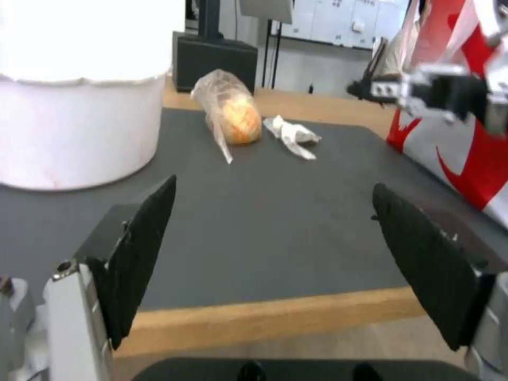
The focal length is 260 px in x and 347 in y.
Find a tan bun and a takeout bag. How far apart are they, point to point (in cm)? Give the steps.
Tan bun: at (241, 125), depth ≈ 39.0 cm
Takeout bag: at (468, 157), depth ≈ 35.8 cm
Gap across the image ≈ 32.5 cm
Depth gap = 39.0 − 35.8 = 3.2 cm
Straight-line distance = √(gap across the image² + depth gap²) = √(32.5² + 3.2²) = 32.7 cm
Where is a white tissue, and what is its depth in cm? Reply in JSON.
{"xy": [291, 134], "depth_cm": 42.2}
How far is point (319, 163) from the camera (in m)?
0.406
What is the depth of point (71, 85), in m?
0.198
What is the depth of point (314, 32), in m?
2.964
